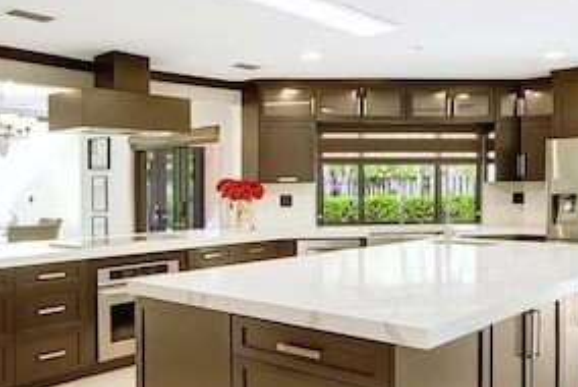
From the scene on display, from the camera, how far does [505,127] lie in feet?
20.5

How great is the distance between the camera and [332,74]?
20.2 feet

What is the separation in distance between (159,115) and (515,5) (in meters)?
2.80

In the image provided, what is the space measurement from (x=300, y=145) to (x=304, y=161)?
0.55ft

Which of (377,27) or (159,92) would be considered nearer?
(377,27)

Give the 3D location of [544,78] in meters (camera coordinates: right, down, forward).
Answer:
(2.51, -1.12, 5.99)

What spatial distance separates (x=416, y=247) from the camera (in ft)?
13.1

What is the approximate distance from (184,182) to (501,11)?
19.5 feet

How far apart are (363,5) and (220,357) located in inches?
89.5

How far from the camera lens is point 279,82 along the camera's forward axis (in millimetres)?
6378

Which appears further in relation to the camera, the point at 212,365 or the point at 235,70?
the point at 235,70

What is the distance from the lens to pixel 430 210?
6.63 meters

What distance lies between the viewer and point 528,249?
3802 mm

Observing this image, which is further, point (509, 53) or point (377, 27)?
point (509, 53)

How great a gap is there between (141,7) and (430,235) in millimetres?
3754

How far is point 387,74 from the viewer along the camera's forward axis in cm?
611

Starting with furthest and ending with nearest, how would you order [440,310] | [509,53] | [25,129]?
[25,129], [509,53], [440,310]

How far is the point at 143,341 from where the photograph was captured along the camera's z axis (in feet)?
9.19

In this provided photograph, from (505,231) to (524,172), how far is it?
0.63m

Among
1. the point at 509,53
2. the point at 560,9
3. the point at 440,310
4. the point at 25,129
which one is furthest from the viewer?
the point at 25,129

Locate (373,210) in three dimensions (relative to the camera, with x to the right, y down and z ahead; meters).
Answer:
(0.92, 0.18, 6.63)

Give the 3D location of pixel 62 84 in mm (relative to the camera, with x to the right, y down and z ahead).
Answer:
(-1842, -894, 5386)

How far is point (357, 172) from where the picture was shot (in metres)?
6.62
